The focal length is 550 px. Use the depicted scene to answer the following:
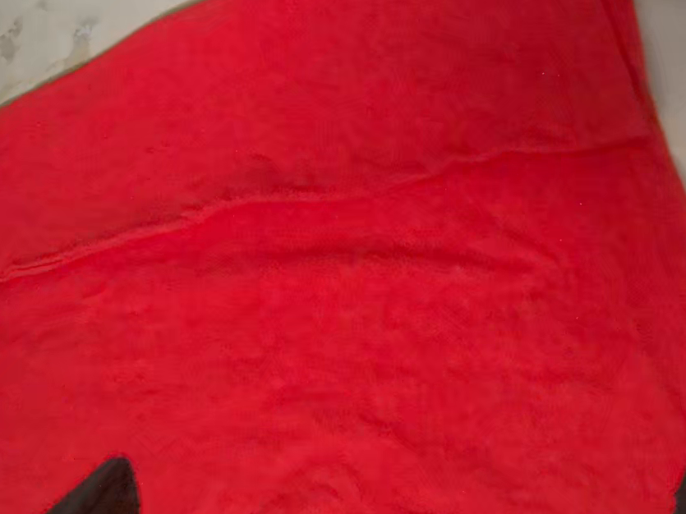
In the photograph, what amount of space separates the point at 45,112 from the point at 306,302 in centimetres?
20.7

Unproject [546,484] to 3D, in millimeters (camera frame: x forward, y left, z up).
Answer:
(198, -72, -74)

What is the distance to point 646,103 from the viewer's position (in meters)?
0.179

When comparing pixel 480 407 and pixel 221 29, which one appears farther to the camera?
pixel 221 29

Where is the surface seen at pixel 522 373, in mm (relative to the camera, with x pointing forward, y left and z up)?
(202, -66, -39)

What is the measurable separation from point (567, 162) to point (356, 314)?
102mm

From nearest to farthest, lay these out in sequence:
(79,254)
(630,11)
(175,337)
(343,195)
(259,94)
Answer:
(630,11) → (343,195) → (259,94) → (175,337) → (79,254)

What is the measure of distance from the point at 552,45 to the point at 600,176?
1.97 inches

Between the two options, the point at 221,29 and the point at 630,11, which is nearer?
the point at 630,11

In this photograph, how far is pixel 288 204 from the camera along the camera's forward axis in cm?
25.4

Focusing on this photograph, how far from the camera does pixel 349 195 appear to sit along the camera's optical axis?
0.782 feet

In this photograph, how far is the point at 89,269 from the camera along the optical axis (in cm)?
32.1

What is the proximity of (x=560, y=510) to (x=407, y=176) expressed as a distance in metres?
0.127

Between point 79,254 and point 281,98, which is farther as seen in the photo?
point 79,254

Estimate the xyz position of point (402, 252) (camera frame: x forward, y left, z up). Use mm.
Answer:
(227, -25, 3)

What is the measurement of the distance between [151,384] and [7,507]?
0.126 m

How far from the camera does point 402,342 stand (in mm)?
226

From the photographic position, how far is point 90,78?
12.87 inches

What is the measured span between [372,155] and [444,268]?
0.055 metres

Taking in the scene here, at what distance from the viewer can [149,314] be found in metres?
0.297

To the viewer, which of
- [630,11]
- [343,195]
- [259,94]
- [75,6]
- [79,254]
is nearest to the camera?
[630,11]

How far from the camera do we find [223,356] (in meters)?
0.273

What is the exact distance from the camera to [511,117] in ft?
0.666
